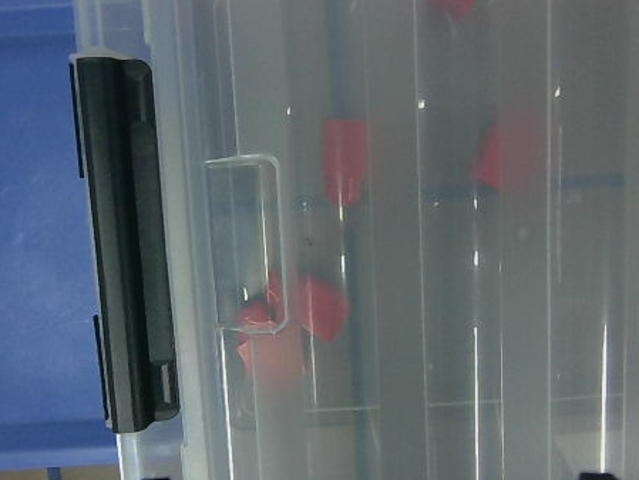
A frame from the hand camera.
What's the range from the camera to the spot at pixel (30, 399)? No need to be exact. Approx. 19 inches
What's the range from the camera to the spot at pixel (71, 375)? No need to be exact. Approx. 19 inches
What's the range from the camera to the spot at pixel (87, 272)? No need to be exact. Approx. 19 inches
